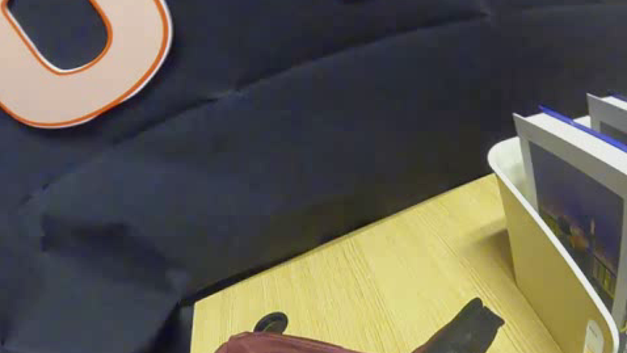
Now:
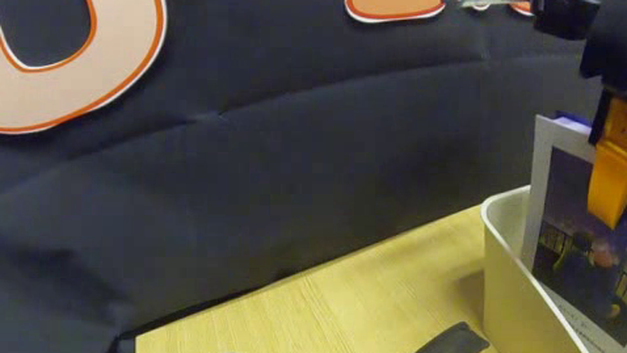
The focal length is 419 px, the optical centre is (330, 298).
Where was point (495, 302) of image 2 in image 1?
[521, 259]
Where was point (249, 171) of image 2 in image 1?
[275, 141]
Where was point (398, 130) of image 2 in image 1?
[413, 90]
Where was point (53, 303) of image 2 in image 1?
[114, 274]
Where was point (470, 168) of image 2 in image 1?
[495, 120]
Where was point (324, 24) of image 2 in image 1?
[316, 0]
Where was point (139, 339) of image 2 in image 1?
[197, 304]
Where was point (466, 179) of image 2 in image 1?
[492, 130]
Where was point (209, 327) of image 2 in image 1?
[259, 289]
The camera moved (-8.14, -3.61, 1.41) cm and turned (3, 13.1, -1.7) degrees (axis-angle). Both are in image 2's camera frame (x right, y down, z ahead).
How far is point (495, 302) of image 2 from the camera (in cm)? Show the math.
Same point in image 1: (521, 259)
Lens distortion: too large to triangulate
Estimated depth: about 45.9 cm
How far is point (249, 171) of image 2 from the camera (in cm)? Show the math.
Same point in image 1: (275, 141)
Lens distortion: too large to triangulate
Estimated depth: about 47.1 cm
